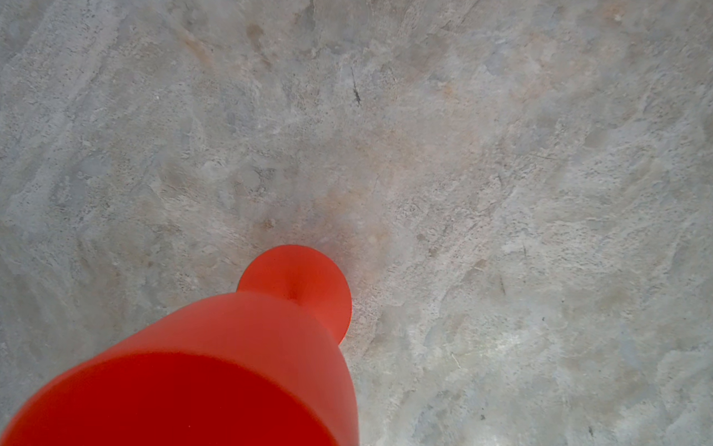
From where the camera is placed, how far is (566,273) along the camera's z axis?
0.262 m

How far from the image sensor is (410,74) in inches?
10.62

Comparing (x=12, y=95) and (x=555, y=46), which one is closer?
(x=555, y=46)

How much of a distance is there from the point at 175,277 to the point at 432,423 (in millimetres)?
217

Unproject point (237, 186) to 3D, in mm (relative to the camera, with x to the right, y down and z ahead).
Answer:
(-86, -23, 276)

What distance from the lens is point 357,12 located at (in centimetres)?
27.3

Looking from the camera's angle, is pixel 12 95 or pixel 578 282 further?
pixel 12 95

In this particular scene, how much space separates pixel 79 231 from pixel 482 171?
0.298 meters

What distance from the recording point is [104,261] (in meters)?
0.282

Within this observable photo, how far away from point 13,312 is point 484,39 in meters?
0.395

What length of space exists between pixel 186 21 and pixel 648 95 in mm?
323

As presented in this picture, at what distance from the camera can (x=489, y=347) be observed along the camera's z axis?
0.265 meters

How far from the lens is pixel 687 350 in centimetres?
25.7

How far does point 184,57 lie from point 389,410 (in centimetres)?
28.0

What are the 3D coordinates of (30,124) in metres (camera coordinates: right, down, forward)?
(-0.238, -0.066, 0.286)

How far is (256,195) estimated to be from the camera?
275 mm

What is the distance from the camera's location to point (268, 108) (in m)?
0.275

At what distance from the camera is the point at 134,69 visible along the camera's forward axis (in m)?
0.281

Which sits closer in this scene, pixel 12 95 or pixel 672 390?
pixel 672 390

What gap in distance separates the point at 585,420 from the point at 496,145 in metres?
0.199

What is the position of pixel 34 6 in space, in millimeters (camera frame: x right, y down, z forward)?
(-229, -142, 286)
